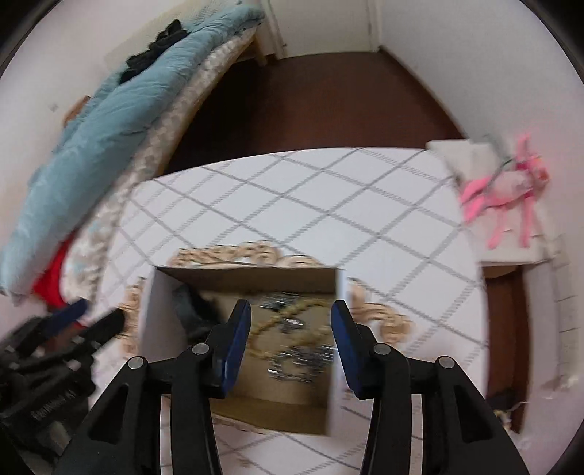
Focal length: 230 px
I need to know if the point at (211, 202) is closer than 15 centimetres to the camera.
no

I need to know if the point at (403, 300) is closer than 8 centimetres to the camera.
no

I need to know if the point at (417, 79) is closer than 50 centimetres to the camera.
no

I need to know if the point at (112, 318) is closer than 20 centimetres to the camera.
yes

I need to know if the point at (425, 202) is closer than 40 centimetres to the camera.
yes

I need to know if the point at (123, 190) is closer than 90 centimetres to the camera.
yes

